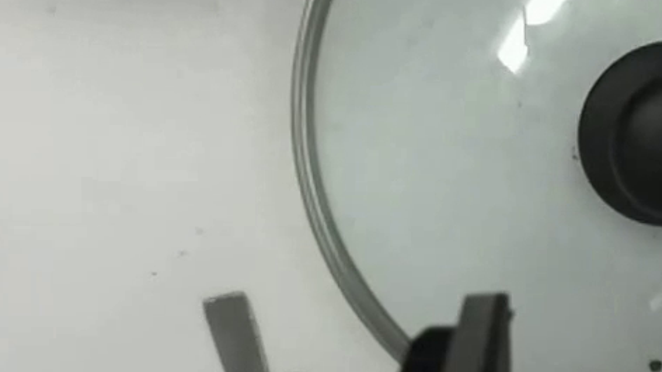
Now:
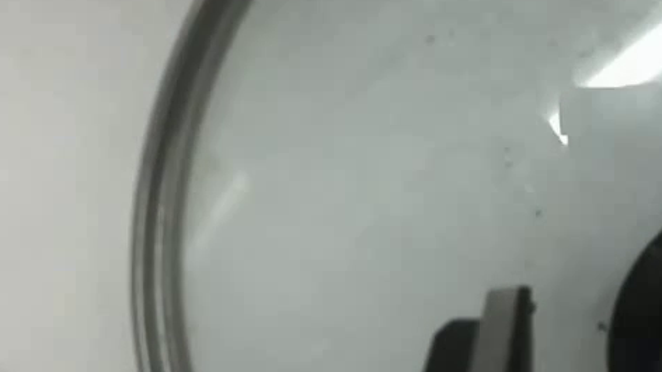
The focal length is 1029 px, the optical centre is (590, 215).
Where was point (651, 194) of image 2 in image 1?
[580, 74]
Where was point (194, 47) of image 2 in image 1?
[299, 64]
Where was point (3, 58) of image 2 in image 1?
[188, 102]
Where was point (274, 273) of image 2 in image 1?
[379, 181]
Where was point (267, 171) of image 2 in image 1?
[359, 124]
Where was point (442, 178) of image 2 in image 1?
[460, 99]
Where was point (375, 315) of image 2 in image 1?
[444, 189]
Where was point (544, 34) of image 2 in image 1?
[495, 1]
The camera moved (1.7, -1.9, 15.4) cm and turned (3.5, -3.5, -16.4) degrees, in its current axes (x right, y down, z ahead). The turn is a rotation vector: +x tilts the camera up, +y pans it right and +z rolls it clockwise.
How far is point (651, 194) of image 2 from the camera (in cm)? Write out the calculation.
Same point in image 1: (580, 74)
Lens distortion: small
Corrected for the turn = (580, 74) rotated by (-3.5, 3.5, 16.4) degrees = (673, 148)
Shift in y = 148 − 194 = -46 px
Pixels from centre = 148 − 215 = -67 px
Depth = (focal length × move down − pixels from centre × move ahead) ÷ shift = (1029 × (-1.9) − (-67) × 15.4) ÷ (-46) = (-1955.1 − (-1031.8)) ÷ (-46) = -923.3 ÷ (-46) = 20.1 cm
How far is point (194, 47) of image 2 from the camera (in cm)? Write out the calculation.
Same point in image 1: (299, 64)
Lens distortion: small
Corrected for the turn = (299, 64) rotated by (-3.5, 3.5, 16.4) degrees = (411, 63)
Shift in x = 411 − 194 = 217 px
Pixels from centre = 411 − 590 = -179 px
Depth = (focal length × move right − pixels from centre × move ahead) ÷ shift = (1029 × 1.7 − (-179) × 15.4) ÷ 217 = (1749.3 − (-2756.6)) ÷ 217 = 4505.9 ÷ 217 = 20.8 cm
